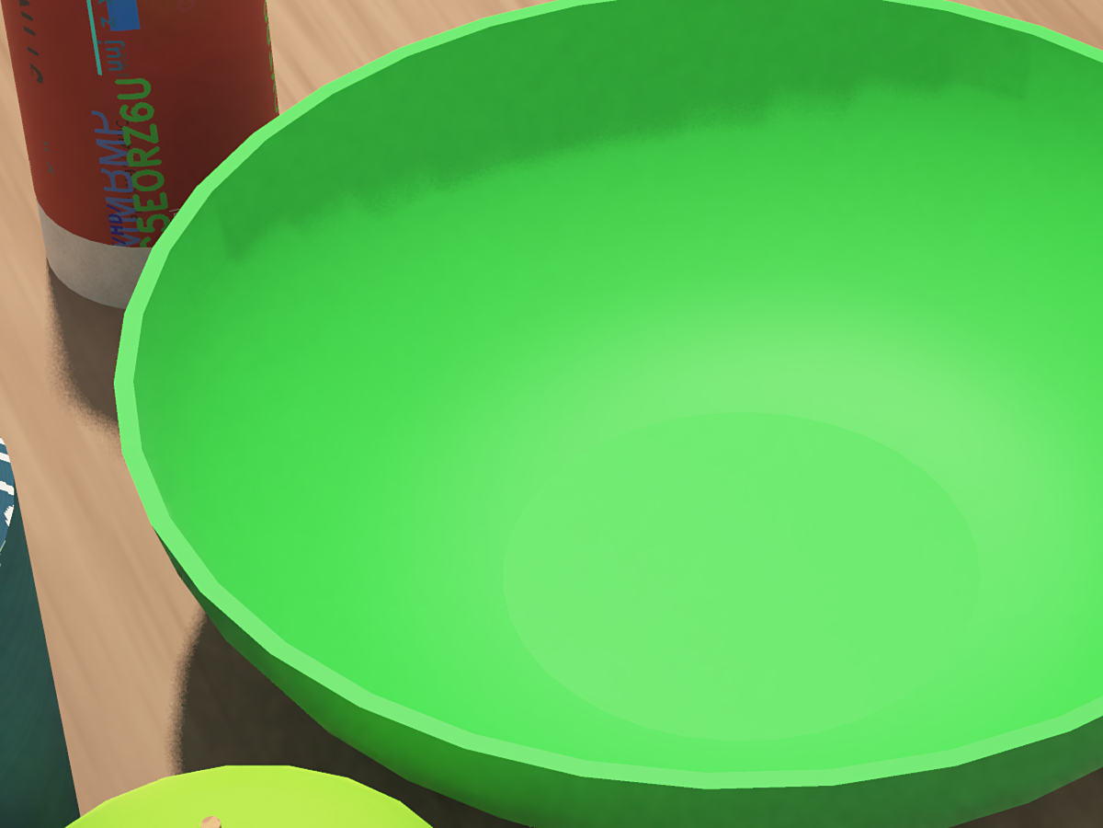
depth at the point at (978, 786): 46 cm.
the bowl located at (657, 411) depth value: 59 cm.
the point at (846, 62) camera depth: 60 cm.
distance camera to the point at (115, 793): 53 cm.
the point at (434, 593) z-depth: 55 cm.
range the point at (833, 275) to the point at (846, 62): 4 cm.
the point at (138, 135) distance from lens: 60 cm.
